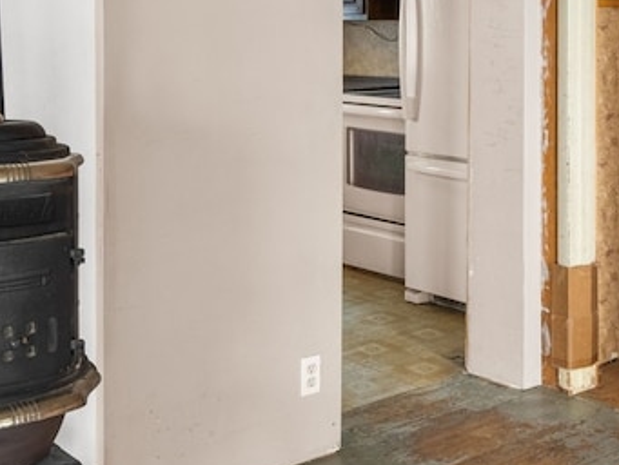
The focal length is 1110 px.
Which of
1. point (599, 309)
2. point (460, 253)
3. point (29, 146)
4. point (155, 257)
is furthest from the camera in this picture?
point (460, 253)

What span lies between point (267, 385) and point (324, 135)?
75 cm

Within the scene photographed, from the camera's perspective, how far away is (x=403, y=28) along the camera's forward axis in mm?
5083

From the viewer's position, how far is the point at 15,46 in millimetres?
2669

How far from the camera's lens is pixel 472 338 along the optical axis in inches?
164

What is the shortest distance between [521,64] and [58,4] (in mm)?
1755

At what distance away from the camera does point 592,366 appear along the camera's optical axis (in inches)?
157

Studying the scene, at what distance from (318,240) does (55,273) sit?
124 cm

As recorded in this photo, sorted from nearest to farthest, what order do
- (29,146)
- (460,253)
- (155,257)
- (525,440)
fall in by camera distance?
1. (29,146)
2. (155,257)
3. (525,440)
4. (460,253)

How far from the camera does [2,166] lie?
6.77ft

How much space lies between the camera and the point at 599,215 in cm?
411

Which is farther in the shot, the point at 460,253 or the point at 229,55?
the point at 460,253

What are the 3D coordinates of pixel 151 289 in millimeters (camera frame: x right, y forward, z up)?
(-414, 2944, -150)

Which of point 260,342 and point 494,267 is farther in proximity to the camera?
point 494,267

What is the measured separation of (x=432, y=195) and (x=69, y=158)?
3.13 m

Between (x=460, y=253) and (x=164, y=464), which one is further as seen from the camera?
(x=460, y=253)

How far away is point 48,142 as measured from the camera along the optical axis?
218 cm

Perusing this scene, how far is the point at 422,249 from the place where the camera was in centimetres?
522

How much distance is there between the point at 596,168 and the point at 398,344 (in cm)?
115

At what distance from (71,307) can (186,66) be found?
3.05ft

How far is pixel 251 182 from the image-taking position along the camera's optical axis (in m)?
3.12

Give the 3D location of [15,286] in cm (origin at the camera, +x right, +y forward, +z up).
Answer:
(-55, 211, -10)

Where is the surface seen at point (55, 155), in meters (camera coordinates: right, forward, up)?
(-0.49, 2.16, 0.15)
